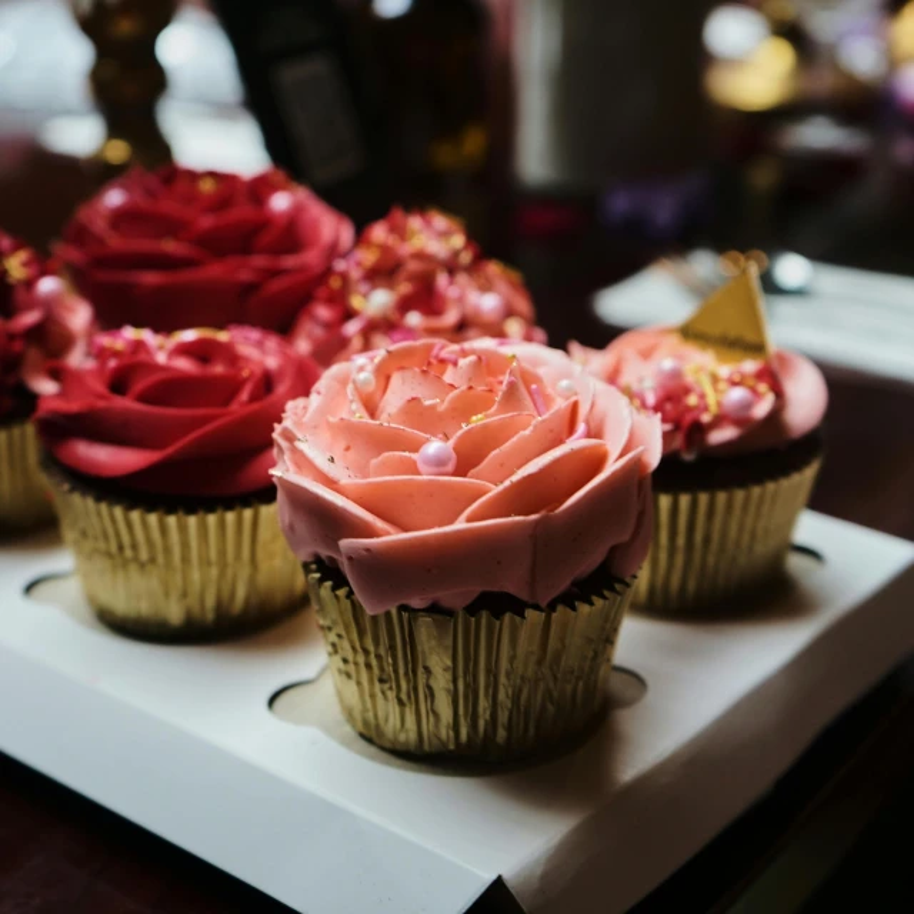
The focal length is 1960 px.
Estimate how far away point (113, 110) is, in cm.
61.2
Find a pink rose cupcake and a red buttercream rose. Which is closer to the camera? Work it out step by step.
Pink rose cupcake: at (467, 540), depth: about 38.8 cm
Red buttercream rose: at (203, 250), depth: about 51.0 cm
Comparison: 38.8 < 51.0
Closer: pink rose cupcake
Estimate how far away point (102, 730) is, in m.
0.43
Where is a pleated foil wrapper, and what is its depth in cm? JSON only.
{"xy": [469, 673], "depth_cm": 41.2}
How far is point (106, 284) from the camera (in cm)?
50.6
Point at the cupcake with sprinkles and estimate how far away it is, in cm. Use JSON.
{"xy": [719, 449], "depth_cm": 46.7}
